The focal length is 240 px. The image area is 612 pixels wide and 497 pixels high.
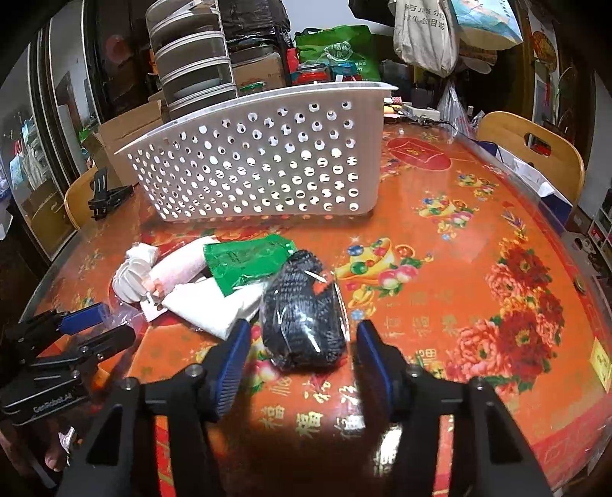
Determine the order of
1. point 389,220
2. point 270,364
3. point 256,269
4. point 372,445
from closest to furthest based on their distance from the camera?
point 372,445, point 270,364, point 256,269, point 389,220

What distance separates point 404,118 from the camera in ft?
1.66

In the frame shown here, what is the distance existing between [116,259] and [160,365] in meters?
0.20

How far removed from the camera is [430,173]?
282 millimetres

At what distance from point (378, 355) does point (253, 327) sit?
96 mm

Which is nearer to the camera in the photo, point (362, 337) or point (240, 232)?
point (362, 337)

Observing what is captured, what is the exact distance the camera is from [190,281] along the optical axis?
184mm

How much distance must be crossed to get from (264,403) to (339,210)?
6.65 inches

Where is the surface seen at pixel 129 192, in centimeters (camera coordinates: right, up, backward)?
(-40.9, 16.4, -42.4)

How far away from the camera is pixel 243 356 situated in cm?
10.4

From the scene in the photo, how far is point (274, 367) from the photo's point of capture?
0.13 meters

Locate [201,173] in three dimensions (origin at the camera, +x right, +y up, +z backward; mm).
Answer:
(-95, 84, -195)

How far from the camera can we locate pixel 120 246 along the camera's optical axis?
27.5cm

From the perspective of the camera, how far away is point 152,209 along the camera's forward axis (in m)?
0.34

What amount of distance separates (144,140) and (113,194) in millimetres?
334

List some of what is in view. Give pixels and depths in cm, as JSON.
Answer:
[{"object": "white perforated basket", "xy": [260, 164], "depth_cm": 18.1}]

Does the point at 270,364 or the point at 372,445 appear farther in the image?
the point at 270,364

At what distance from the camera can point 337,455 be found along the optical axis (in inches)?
3.58
